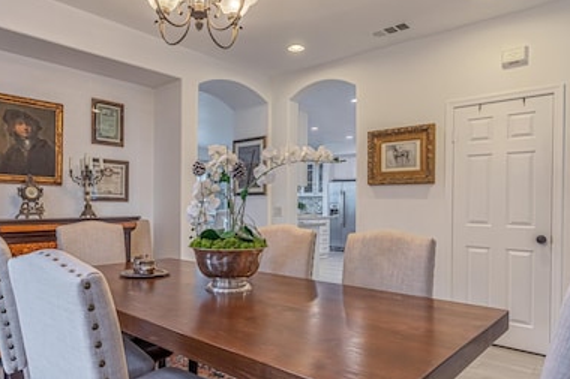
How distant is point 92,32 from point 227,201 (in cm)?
236

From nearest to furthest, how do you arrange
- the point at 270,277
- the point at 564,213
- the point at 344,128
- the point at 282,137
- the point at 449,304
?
the point at 449,304
the point at 270,277
the point at 564,213
the point at 282,137
the point at 344,128

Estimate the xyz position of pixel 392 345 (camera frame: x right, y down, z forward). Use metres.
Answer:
(0.28, 0.42, 1.13)

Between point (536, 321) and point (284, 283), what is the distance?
2404 millimetres

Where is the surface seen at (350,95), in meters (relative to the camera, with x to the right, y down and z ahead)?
(0.89, -1.33, 6.06)

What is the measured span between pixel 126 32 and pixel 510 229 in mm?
3587

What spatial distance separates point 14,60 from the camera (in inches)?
127

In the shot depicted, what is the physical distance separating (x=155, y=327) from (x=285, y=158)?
90 cm

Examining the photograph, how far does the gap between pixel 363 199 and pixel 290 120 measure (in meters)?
1.33

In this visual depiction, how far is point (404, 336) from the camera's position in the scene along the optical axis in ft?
3.97

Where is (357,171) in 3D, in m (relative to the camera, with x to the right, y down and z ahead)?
(0.71, -0.17, 4.28)

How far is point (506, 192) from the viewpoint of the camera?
3477 millimetres

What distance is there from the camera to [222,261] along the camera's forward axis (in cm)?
169

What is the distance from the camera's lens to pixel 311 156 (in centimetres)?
177

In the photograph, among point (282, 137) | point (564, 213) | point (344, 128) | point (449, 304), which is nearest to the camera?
point (449, 304)

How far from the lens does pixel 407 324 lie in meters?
1.34

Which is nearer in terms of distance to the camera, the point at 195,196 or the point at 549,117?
the point at 195,196

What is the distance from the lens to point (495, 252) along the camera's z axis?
3.50 meters

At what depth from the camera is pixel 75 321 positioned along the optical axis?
88 cm

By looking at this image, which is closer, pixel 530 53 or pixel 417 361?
pixel 417 361

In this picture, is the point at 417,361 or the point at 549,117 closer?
the point at 417,361

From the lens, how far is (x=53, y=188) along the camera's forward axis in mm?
3436

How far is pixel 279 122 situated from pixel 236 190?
3.18 meters
